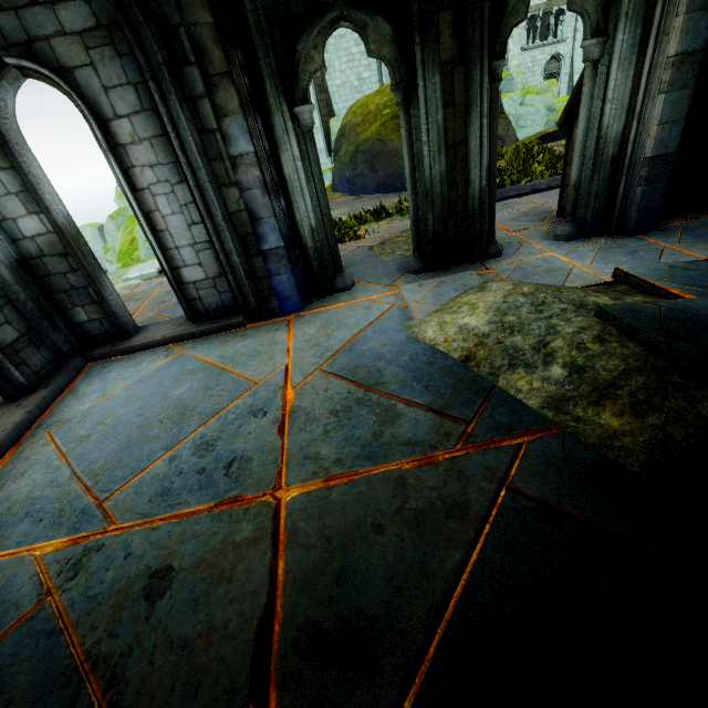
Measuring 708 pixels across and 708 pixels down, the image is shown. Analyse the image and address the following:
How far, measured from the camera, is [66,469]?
3035mm

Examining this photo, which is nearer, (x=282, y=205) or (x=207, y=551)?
(x=207, y=551)

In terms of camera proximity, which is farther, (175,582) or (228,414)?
(228,414)

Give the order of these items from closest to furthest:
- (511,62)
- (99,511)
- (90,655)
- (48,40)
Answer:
(90,655) → (99,511) → (48,40) → (511,62)

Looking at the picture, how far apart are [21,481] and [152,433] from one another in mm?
1080

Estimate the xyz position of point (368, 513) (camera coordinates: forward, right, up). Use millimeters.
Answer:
(2170, 92, -980)

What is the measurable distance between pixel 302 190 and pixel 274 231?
0.61 meters

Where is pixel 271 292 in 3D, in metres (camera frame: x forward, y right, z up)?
(4.55, -1.06, 0.79)

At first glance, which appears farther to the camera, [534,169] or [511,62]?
[511,62]

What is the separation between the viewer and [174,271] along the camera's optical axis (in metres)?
4.38

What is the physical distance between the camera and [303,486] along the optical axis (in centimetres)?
243

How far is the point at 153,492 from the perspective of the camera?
2.63 metres

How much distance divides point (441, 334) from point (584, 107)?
11.3 feet

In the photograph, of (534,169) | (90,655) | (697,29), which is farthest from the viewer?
(534,169)

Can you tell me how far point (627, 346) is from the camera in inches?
99.6

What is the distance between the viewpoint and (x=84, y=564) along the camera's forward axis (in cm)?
225

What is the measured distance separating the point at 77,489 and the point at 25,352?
226 cm

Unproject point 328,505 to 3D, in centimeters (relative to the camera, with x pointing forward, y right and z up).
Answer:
(227, -17, -97)

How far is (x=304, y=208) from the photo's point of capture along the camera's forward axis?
438 cm

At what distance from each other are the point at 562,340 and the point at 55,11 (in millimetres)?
5140

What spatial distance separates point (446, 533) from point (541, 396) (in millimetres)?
1289

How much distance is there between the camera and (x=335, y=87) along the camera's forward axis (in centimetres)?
2319

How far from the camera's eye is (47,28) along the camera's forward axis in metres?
3.13
